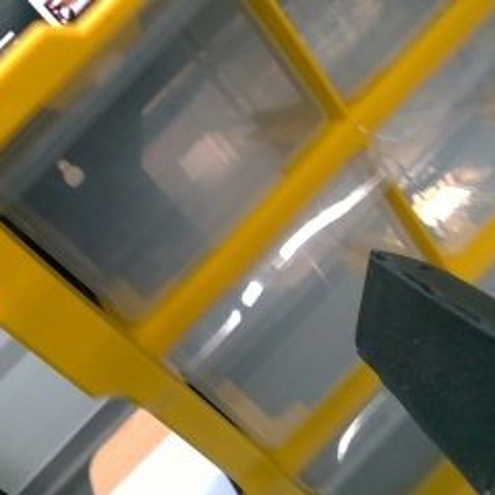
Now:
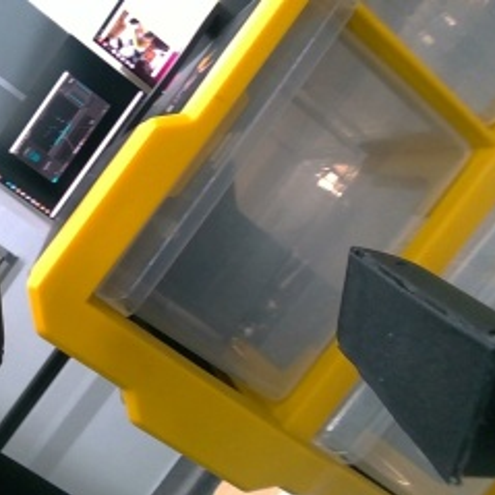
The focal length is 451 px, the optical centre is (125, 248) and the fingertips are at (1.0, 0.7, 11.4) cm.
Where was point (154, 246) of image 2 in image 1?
[28, 156]
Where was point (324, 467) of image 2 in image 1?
[167, 382]
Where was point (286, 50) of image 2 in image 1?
out of view
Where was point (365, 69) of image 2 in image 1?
[250, 29]
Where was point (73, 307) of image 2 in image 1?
out of view
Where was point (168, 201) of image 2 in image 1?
[51, 114]
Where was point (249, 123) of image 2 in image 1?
[133, 46]
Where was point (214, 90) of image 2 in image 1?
[104, 9]
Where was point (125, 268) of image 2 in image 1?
out of view
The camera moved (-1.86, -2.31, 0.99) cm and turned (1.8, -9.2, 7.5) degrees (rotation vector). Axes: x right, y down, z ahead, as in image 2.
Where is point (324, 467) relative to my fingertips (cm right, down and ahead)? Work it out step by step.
Same point in image 1: (167, 382)
Lens distortion: small
Corrected for the turn = (167, 382) rotated by (-1.8, 9.2, -7.5) degrees = (262, 390)
Disparity in y = 390 - 467 = -77 px
Pixels from centre = 390 - 248 = 142 px
Depth = (focal length × move down - pixels from centre × move ahead) / disparity = (451 × (-2.31) - 142 × 0.99) / (-77) = (-1041.81 - 140.58) / (-77) = -1182.39 / (-77) = 15.4 cm
Right of the camera = (x - centre x) × depth / focal length = (324 - 125) × 15.4 / 451 = 6.8 cm
Down from the camera = (y - centre y) × depth / focal length = (467 - 248) × 15.4 / 451 = 7.5 cm
Offset = (right, down, depth) - fingertips = (6.8, 7.5, 15.4) - (1.0, 0.7, 11.4) = (5.8, 6.8, 4.0) cm
Would closing now pinch that exact spot? no
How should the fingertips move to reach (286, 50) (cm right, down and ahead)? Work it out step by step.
Same point in image 1: out of view, so can't triangulate
Estimated depth ≈ 13.0 cm
Right of the camera = (x - centre x) × depth / focal length = (286 - 125) × 13.0 / 451 = 4.6 cm
Down from the camera = (y - centre y) × depth / focal length = (50 - 248) × 13.0 / 451 = -5.7 cm
Offset = (right, down, depth) - fingertips = (4.6, -5.7, 13.0) - (1.0, 0.7, 11.4) = (3.6, -6.4, 1.6) cm
Would closing now pinch that exact spot? no
